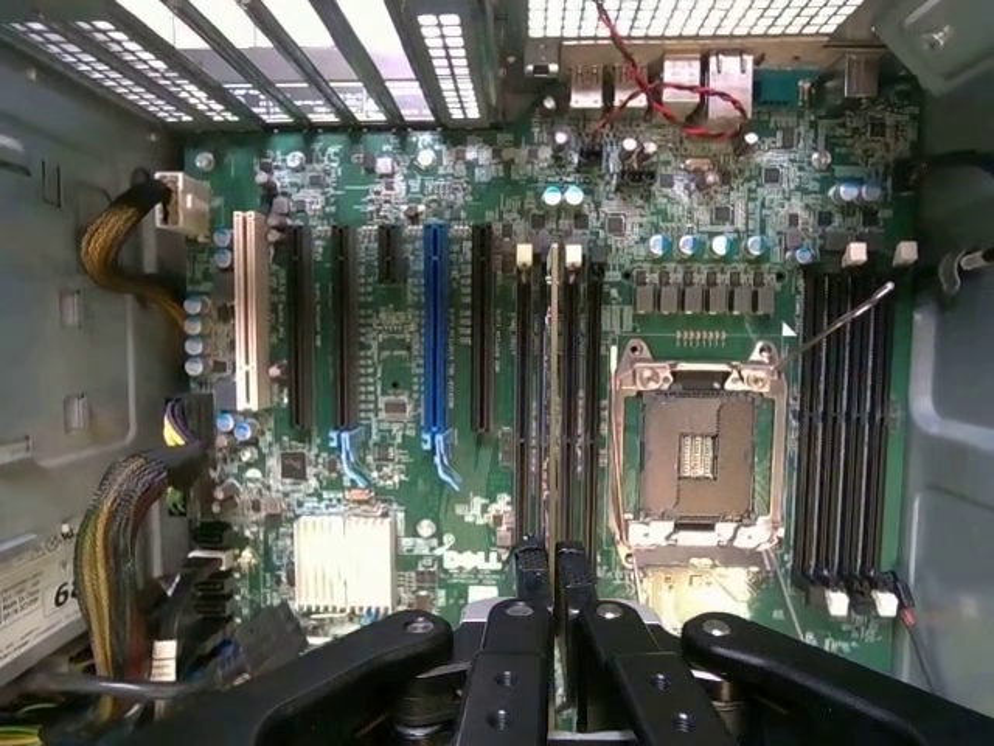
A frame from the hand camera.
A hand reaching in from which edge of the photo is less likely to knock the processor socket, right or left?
left
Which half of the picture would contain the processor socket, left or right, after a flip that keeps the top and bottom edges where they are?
left
